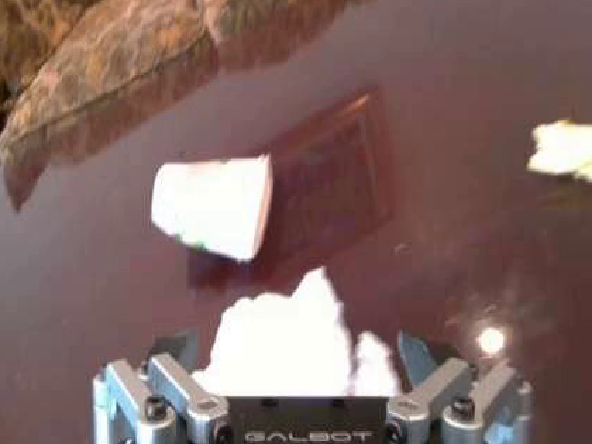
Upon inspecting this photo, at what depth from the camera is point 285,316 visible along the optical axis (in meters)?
0.304

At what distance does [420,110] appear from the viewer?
0.402m

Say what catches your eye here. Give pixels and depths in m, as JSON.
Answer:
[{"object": "wad", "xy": [286, 336], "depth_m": 0.293}]

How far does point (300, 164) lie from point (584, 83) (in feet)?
0.753

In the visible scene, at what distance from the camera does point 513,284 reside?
10.57 inches

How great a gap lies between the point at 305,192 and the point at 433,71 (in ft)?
0.536

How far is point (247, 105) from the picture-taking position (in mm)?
517

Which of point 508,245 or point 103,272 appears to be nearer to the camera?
point 508,245

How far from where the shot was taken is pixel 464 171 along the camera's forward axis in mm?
339

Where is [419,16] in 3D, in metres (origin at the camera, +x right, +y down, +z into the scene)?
(0.141, -0.177, 0.524)

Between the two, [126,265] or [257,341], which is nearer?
[257,341]

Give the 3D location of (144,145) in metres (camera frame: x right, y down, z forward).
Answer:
(-0.180, -0.068, 0.532)

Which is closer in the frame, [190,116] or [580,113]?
[580,113]

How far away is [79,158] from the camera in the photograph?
1.850ft

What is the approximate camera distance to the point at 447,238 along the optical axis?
0.994ft

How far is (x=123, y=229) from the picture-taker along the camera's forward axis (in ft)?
1.408

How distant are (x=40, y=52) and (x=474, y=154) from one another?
113.3 centimetres

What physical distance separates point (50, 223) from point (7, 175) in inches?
7.43
